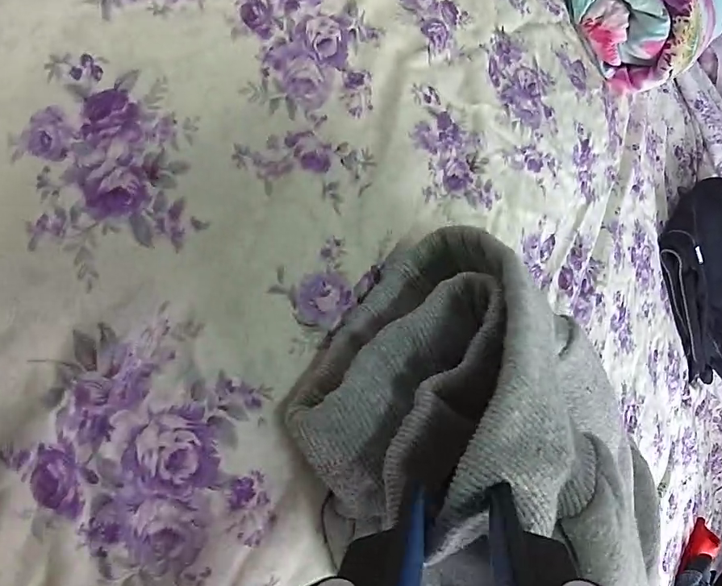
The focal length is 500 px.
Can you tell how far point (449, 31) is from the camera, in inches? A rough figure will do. About 9 in
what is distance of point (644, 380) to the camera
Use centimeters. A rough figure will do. About 43 cm
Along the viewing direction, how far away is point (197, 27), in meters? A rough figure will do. About 0.15 m
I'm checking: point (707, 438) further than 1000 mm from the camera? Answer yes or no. No
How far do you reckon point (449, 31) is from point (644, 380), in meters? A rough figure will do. About 0.38 m
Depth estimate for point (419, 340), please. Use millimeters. About 166 mm
